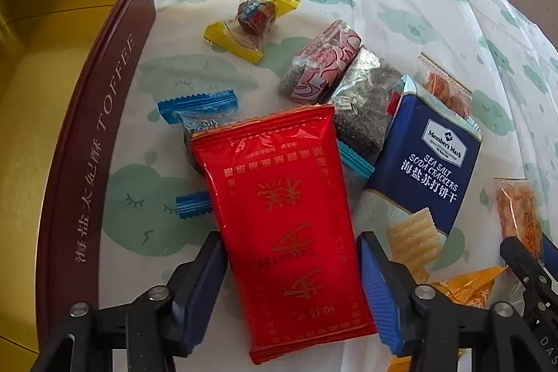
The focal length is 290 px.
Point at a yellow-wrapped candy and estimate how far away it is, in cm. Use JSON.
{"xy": [252, 18], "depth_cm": 15.7}
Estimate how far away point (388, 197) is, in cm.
12.9
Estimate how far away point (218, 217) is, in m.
0.104
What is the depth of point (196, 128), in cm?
12.3
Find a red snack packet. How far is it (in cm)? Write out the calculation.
Location: (285, 202)
Edges: (225, 249), (349, 216)
Span in pixels = sqrt((349 - 225)^2 + (249 - 216)^2) = 128 px
Physical span ≈ 4.9 cm
Depth = focal length * physical span / span in pixels = 290 * 4.9 / 128 = 11.1 cm
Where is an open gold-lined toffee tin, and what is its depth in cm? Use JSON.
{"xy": [95, 147], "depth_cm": 10.9}
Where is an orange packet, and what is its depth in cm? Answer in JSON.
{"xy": [465, 289], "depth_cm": 12.0}
